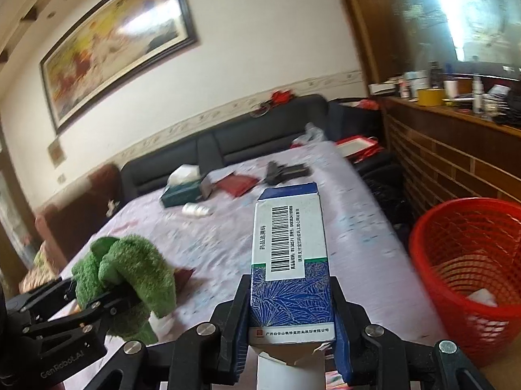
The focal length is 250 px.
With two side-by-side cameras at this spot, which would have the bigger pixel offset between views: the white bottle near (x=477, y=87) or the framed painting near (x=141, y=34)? the white bottle
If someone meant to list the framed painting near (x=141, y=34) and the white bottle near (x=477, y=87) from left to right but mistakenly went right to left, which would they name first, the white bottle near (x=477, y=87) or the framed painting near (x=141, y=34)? the white bottle
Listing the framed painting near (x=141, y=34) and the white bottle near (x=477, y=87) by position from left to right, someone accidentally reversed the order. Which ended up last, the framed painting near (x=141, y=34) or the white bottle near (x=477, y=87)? the framed painting
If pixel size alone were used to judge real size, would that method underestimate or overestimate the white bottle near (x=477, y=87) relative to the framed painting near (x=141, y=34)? overestimate
